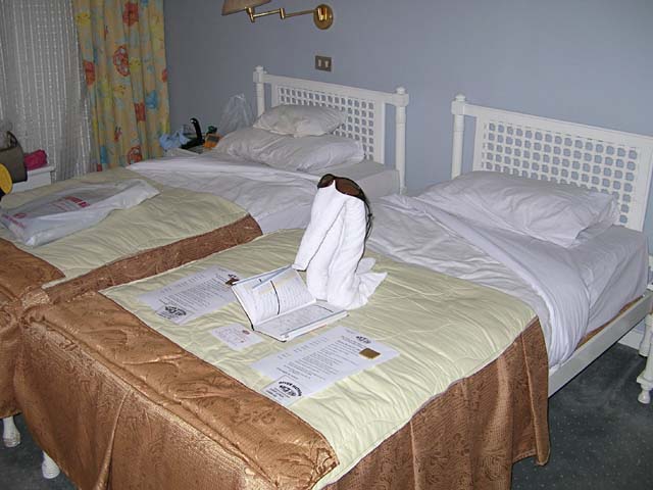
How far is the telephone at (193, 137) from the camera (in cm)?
405.3
